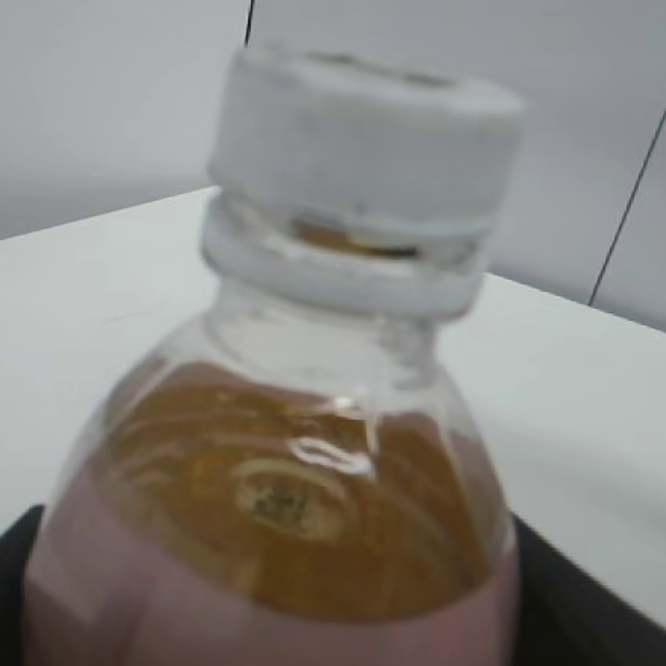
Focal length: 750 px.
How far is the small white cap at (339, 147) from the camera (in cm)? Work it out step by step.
Real span ≈ 29.2 cm
Edge pixels: (220, 126), (507, 177)
Apparent span = √((507 - 220)² + (177 - 126)²) = 291 px
Distance = focal length × real span / apparent span = 750 × 29.2 / 291 = 75.3 cm
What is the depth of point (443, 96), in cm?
67.9
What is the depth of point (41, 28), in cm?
61.3
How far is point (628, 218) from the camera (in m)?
0.647
